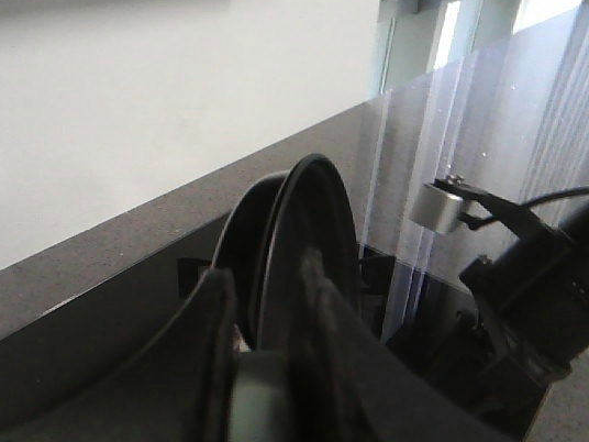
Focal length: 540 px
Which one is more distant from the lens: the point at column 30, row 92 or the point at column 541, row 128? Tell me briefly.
The point at column 541, row 128 is further away.

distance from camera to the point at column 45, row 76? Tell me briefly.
Looks like 53.4 cm.

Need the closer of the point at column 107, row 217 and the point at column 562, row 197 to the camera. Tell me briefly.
The nearer one is the point at column 562, row 197.

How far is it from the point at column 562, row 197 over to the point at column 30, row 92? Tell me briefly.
Just about 48.3 cm.

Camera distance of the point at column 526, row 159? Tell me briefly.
93.5 cm, roughly.

